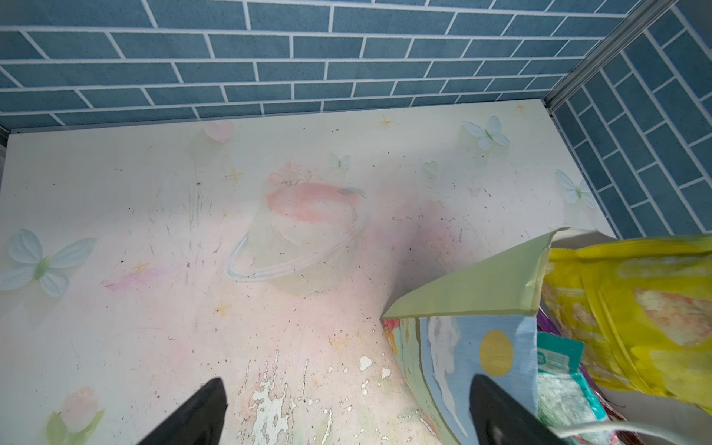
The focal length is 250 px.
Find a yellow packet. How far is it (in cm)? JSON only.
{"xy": [636, 332], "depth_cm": 18.9}
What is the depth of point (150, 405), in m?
0.325
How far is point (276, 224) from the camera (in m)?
0.429
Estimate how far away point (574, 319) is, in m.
0.223
